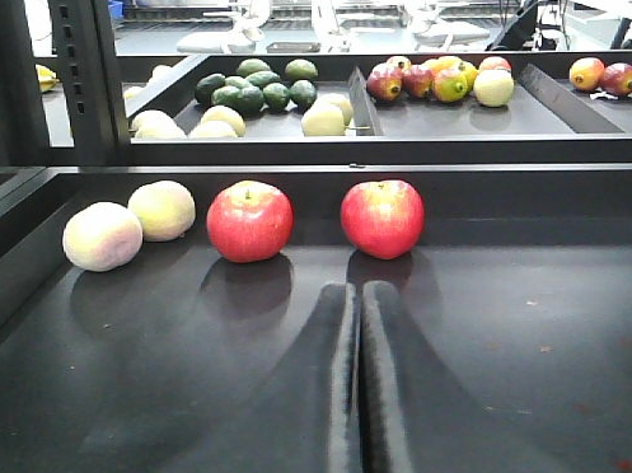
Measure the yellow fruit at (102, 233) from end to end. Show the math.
True size ≈ 7.6 cm
Endpoints: (102, 202), (102, 271)
Size in the image = 271 − 202 = 69 px
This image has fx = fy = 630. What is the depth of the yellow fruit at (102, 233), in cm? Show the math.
Distance from the camera = focal length × true size ÷ size in the image = 630 × 7.6 ÷ 69 = 69.4 cm
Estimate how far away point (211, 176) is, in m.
0.82
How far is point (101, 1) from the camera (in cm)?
83.7
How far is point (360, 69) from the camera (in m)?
1.59
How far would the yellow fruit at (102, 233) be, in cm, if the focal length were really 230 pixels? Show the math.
Distance from the camera = focal length × true size ÷ size in the image = 230 × 7.6 ÷ 69 = 25.3 cm
